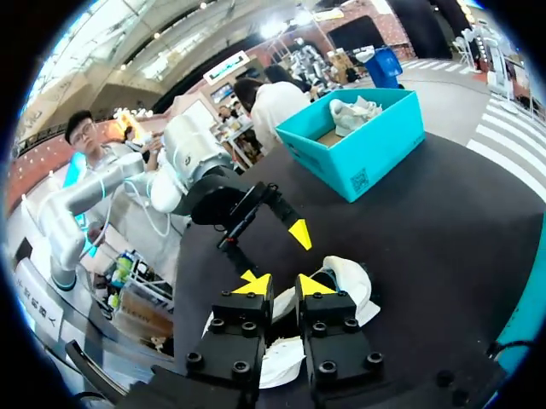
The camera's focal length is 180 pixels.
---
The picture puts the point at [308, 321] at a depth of 6.9 cm.
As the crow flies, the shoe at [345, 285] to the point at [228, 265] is 37.8 cm.
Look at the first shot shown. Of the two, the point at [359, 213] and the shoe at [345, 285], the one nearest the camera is the shoe at [345, 285].
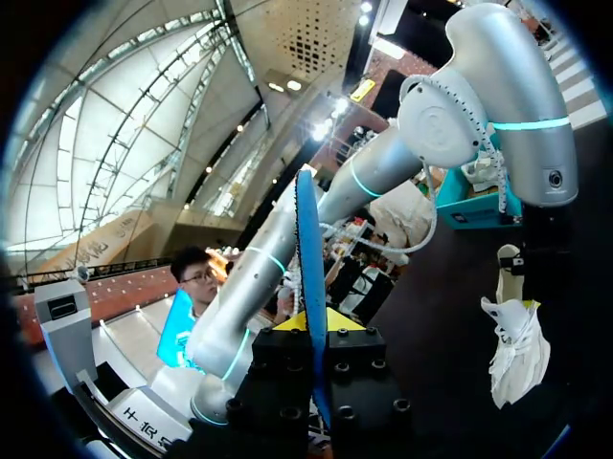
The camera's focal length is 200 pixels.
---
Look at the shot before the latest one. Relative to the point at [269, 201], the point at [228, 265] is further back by 21.7 cm.
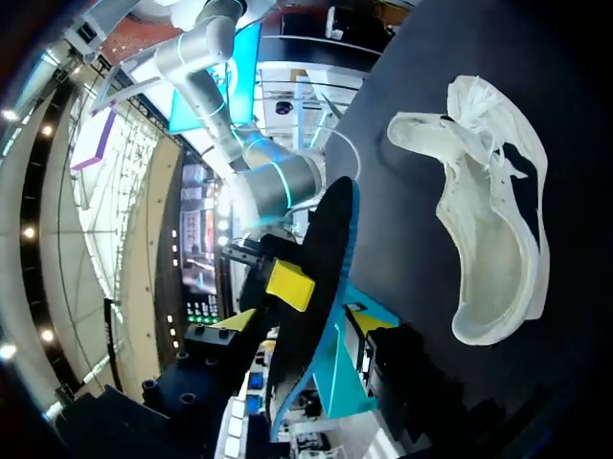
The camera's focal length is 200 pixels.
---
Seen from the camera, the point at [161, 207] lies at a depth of 500.2 cm.
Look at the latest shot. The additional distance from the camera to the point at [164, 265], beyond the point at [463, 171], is 503.0 cm.
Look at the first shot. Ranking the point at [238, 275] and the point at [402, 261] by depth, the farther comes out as the point at [238, 275].
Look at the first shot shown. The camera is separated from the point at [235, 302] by 7.3 cm.
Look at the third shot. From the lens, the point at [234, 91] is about 111.8 cm away.
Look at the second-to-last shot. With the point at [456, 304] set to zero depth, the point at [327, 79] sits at 481.2 cm.
